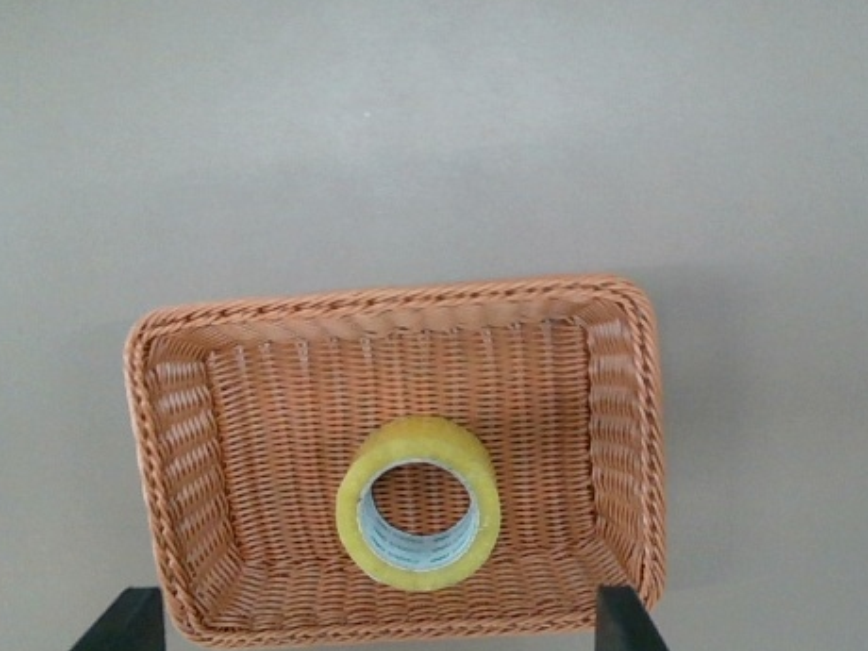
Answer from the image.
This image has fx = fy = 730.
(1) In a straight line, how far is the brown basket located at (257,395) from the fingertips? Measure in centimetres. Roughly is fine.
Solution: 39 cm
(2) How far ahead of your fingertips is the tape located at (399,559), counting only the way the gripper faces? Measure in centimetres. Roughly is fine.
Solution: 33 cm
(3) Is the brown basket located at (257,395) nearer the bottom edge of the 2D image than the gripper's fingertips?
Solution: no
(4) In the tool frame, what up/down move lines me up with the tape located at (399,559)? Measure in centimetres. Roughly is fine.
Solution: down: 13 cm
